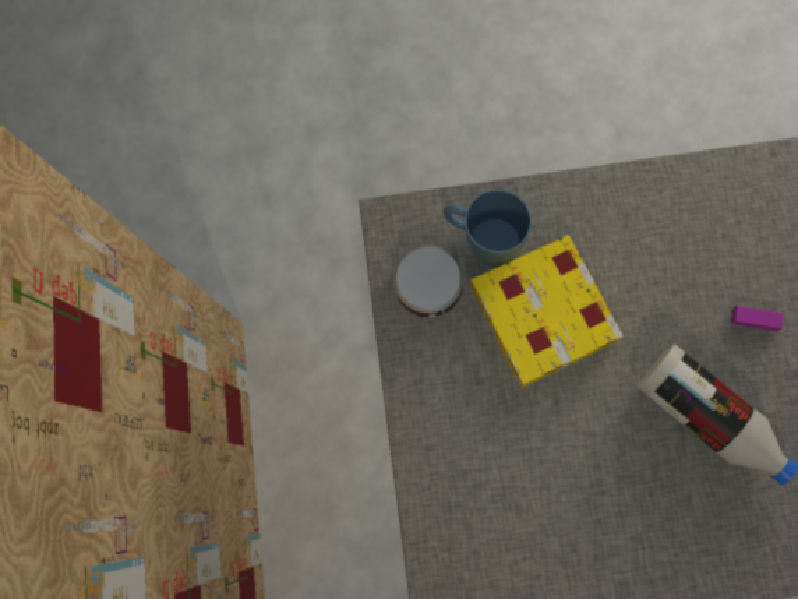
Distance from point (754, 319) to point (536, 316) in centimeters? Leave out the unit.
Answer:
26.5
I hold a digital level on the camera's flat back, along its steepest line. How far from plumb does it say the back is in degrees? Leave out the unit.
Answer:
76
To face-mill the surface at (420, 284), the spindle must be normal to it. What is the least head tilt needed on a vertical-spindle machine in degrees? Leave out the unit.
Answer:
0
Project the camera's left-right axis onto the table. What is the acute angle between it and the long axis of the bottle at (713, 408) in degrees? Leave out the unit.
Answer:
42
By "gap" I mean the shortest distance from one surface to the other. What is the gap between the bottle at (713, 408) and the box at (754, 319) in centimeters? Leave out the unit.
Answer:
7.8
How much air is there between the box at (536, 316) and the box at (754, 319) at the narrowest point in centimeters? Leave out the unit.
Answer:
14.1
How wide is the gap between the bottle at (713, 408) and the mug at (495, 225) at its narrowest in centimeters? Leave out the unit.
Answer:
20.7
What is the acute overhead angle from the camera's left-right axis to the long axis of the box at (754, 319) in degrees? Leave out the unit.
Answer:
11
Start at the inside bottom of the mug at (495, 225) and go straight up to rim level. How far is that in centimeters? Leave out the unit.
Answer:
8.2
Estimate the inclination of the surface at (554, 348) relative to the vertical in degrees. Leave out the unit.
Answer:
90
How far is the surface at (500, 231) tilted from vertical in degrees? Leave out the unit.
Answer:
90
